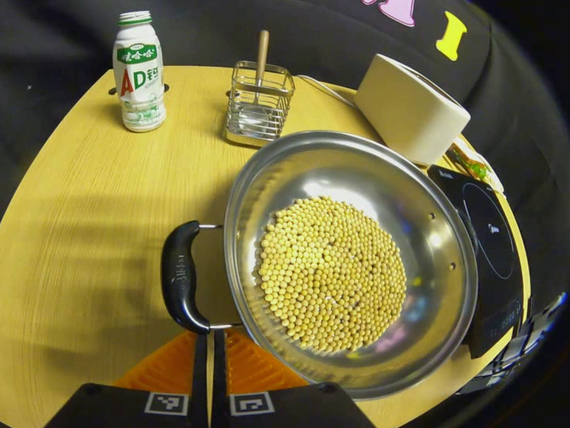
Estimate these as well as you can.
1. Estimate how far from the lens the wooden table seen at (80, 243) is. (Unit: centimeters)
17.0 centimeters
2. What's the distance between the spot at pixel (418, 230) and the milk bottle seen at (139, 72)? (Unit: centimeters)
39.8 centimeters
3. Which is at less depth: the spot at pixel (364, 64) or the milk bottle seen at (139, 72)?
the milk bottle seen at (139, 72)
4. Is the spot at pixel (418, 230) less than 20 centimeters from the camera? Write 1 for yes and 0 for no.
0
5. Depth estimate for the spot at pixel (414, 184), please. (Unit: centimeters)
27.8 centimeters
